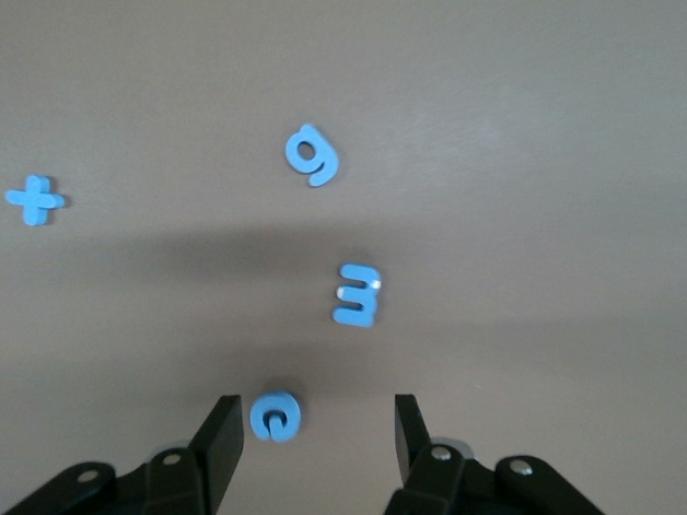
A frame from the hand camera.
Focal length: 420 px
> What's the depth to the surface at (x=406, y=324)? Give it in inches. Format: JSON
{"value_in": 10.2}
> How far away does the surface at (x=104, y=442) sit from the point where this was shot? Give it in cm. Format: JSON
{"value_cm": 27.9}
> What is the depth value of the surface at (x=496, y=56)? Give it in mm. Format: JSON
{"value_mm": 236}
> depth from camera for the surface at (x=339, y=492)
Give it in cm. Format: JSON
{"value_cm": 27.9}
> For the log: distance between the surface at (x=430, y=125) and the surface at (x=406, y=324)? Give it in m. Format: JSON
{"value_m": 0.119}
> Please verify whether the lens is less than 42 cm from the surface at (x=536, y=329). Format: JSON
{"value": true}
